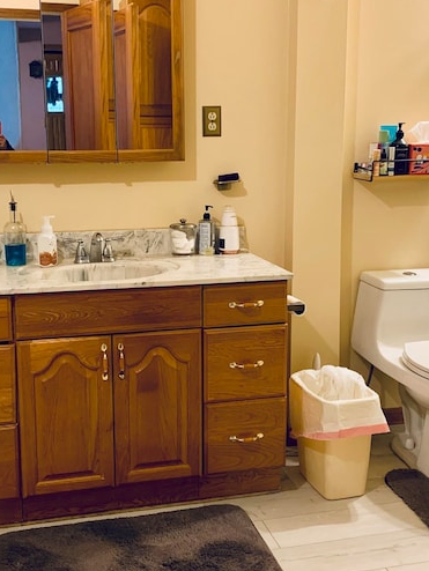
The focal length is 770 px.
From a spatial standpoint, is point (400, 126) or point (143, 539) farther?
point (400, 126)

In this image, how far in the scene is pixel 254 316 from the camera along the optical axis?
271 cm

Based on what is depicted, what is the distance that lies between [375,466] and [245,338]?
0.88 meters

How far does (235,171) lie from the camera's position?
10.2 ft

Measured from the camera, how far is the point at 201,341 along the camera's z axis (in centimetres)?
267

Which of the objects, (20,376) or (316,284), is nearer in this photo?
(20,376)

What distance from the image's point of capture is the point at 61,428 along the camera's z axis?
2.58 metres

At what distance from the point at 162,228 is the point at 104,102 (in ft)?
1.81

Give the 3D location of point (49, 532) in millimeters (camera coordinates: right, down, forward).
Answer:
(-560, 835, 2583)

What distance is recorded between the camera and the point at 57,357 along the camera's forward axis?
2536 mm

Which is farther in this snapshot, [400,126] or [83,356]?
[400,126]

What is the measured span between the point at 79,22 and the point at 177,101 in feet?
1.50

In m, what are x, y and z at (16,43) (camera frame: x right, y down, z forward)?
(-0.71, -0.86, 2.71)

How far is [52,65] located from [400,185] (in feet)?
5.03

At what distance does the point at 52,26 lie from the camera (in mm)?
2734

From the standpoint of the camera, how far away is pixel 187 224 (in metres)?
3.06

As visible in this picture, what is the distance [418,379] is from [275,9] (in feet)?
5.08

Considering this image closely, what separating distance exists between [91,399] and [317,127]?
1.39 metres

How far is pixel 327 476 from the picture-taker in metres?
2.83

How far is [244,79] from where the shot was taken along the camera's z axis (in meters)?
3.06

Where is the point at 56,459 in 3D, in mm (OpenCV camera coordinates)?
(-539, 591, 2594)
